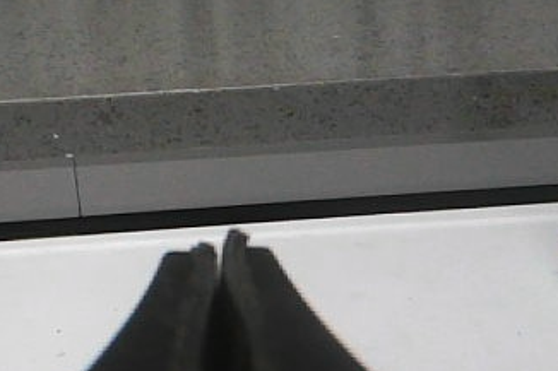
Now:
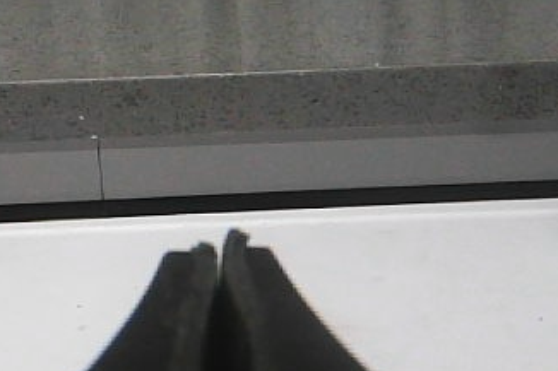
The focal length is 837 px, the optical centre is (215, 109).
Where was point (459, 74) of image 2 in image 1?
[434, 85]
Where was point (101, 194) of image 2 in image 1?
[77, 211]
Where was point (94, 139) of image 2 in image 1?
[69, 157]
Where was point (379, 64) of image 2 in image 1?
[353, 76]
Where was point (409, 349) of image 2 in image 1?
[388, 369]
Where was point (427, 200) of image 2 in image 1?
[404, 209]
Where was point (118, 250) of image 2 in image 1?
[96, 269]
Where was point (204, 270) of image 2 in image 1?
on the gripper
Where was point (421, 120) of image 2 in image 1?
[397, 131]
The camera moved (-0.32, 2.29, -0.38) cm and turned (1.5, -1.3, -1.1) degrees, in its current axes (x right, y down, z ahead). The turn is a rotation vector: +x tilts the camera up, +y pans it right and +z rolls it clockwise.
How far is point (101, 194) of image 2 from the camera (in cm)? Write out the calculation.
In image 1: (77, 211)
Lens distortion: small
With the camera's turn undone = (77, 211) rotated by (-1.5, 1.3, 1.1) degrees = (94, 230)
Disparity in y = 230 − 194 = 36 px
Pixels from centre = 230 − 109 = 121 px
Depth = (focal length × move down − pixels from centre × move ahead) ÷ disparity = (837 × 2.29 − 121 × (-0.38)) ÷ 36 = (1916.73 − (-45.98)) ÷ 36 = 1962.71 ÷ 36 = 54.5 cm
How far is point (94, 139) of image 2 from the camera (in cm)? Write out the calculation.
In image 1: (69, 157)
Lens distortion: small
With the camera's turn undone = (69, 157) rotated by (-1.5, 1.3, 1.1) degrees = (87, 176)
Disparity in y = 176 − 139 = 37 px
Pixels from centre = 176 − 109 = 67 px
Depth = (focal length × move down − pixels from centre × move ahead) ÷ disparity = (837 × 2.29 − 67 × (-0.38)) ÷ 37 = (1916.73 − (-25.46)) ÷ 37 = 1942.19 ÷ 37 = 52.5 cm
